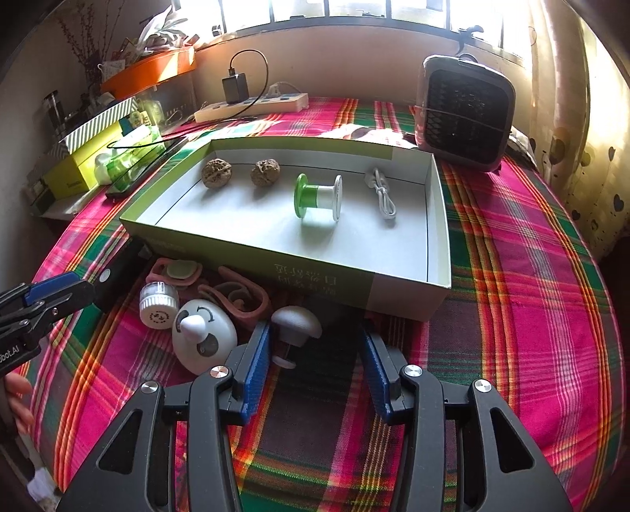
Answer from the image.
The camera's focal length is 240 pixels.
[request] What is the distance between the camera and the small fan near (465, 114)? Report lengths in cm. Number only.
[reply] 18.6
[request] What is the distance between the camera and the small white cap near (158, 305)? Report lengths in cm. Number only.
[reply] 11.6
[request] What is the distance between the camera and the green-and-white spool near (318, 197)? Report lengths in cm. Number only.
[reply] 16.6
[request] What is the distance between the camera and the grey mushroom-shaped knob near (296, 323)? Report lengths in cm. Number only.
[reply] 10.7
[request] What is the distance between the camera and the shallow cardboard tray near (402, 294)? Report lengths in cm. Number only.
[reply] 11.1
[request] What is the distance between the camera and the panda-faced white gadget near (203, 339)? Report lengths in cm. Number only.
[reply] 10.7
